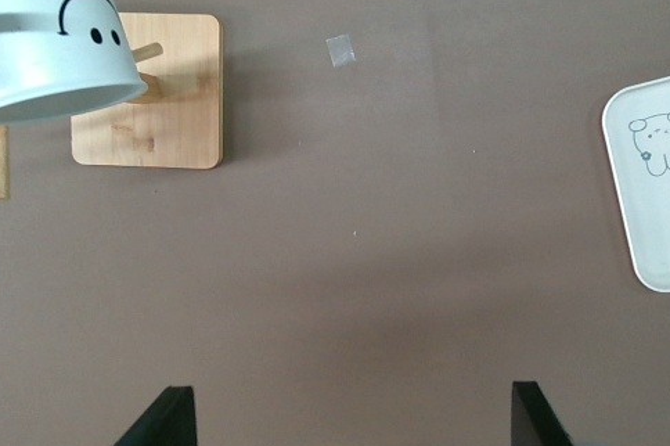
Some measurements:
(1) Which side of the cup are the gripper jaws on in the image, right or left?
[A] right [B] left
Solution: A
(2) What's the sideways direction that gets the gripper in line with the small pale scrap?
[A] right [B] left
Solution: B
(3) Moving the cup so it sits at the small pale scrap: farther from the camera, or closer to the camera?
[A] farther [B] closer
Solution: A
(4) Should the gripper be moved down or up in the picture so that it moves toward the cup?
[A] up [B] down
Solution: A
